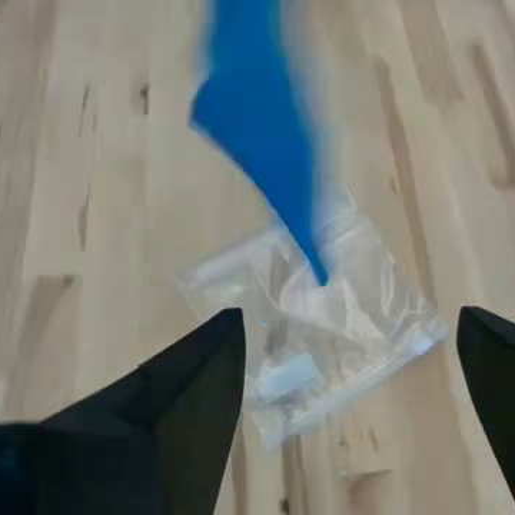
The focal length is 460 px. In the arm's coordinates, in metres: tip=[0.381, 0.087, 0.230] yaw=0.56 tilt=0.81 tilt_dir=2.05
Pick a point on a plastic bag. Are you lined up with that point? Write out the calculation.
Plastic bag: at (335, 334)
Where the gripper would land, going straight down: (295, 427)
Offset right in the picture ≈ 0.029 m
Offset up in the picture ≈ 0.069 m
Picture right, in the arm's axes = (cos(yaw), sin(yaw)) = (cos(0.56), sin(0.56)) = (0.847, 0.531)
Picture up, in the arm's axes = (-sin(yaw), cos(yaw)) = (-0.531, 0.847)
Move = offset right × picture right + offset up × picture up = 0.029 × (0.847, 0.531) + 0.069 × (-0.531, 0.847) = (-0.012, 0.074) m
New position = tip + move = (0.381, 0.087) + (-0.012, 0.074) = (0.369, 0.161) m
Length of the move = √((-0.012)² + 0.074²) = 0.075 m
Lined up (within 0.02 m)? 0.075 ≥ 0.02, so no
